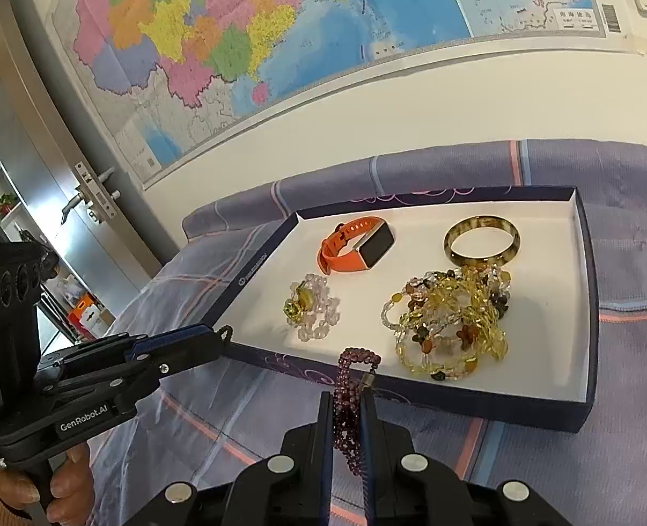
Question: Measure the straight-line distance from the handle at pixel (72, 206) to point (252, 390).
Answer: 28.0 in

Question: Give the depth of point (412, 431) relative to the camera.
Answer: 6.0 in

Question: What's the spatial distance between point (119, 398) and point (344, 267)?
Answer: 8.2 in

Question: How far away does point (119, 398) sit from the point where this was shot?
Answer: 4.7 in

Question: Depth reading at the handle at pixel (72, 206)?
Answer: 24.1 in

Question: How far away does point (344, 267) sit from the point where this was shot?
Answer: 11.3 in

